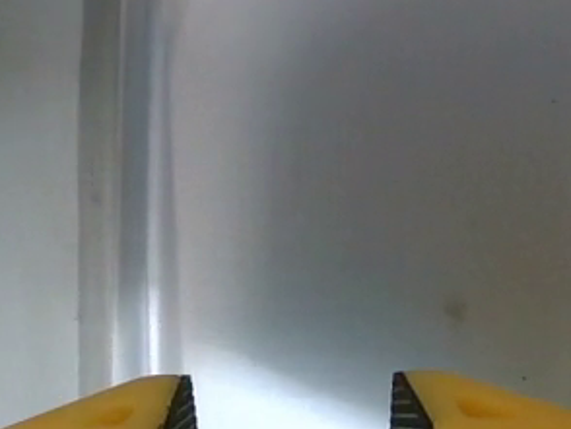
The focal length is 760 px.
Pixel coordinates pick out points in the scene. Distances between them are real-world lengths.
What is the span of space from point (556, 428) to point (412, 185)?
3.5 centimetres

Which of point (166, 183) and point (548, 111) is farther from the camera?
point (166, 183)

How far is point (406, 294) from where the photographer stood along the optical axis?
0.347ft

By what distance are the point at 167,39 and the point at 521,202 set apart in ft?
0.175

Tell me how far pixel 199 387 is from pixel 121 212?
0.099ft

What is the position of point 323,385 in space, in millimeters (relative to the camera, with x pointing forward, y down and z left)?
(116, 25, -6)

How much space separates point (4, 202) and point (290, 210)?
5.2 cm

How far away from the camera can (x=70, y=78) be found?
116mm

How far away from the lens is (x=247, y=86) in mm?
105

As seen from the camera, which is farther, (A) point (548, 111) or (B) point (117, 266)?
(B) point (117, 266)

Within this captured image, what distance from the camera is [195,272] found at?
0.117 m

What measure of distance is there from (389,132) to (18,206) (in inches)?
2.59

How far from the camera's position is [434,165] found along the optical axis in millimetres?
99

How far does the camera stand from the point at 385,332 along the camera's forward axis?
0.109 meters

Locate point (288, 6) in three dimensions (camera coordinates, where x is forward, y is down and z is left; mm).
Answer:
(99, -28, 0)

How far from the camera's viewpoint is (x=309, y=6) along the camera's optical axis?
0.098m

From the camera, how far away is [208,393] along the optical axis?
123mm

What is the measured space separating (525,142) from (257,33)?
38 mm

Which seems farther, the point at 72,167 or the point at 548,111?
the point at 72,167

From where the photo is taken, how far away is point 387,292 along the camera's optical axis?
0.107 m

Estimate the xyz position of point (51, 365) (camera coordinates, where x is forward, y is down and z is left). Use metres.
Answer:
(0.135, 0.026, 0.040)
